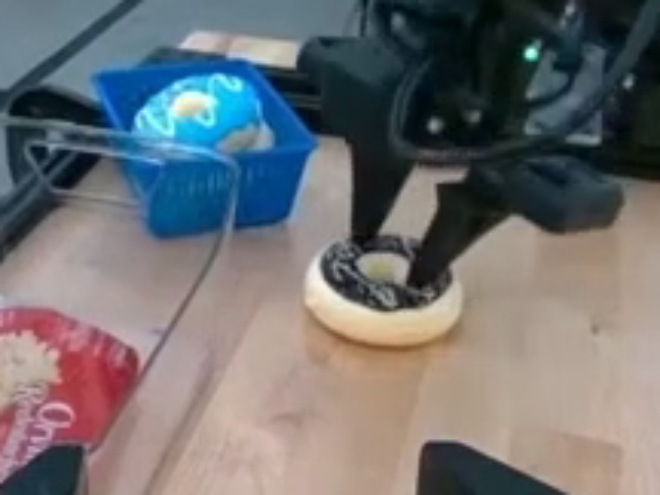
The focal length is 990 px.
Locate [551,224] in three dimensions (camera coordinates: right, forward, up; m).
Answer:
(0.095, 0.458, 0.009)

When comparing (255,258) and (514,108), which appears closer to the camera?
(514,108)

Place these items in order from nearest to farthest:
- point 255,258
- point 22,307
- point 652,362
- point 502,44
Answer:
1. point 502,44
2. point 22,307
3. point 652,362
4. point 255,258

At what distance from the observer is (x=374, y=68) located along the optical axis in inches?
17.87

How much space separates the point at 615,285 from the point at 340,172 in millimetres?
194

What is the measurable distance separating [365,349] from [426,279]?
0.162 ft

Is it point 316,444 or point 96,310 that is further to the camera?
point 96,310

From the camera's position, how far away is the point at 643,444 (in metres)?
0.476

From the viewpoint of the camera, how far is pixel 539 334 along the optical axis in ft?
1.786

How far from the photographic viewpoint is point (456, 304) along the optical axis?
539 mm

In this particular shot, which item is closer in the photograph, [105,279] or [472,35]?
[472,35]

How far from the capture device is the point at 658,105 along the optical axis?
692mm

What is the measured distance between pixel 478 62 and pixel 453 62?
1.1cm

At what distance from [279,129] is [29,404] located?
0.263 m

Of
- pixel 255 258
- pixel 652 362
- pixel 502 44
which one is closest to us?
pixel 502 44

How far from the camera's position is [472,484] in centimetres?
9.4

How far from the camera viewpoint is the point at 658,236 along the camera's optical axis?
63.9 cm

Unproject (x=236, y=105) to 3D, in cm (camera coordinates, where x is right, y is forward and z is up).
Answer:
(-5.7, 59.9, 8.5)

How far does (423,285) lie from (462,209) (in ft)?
0.160

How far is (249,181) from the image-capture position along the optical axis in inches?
23.54

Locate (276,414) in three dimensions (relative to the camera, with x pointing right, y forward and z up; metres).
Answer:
(-0.026, 0.469, -0.079)

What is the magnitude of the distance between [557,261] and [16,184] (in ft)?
1.100

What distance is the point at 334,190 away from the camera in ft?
2.176
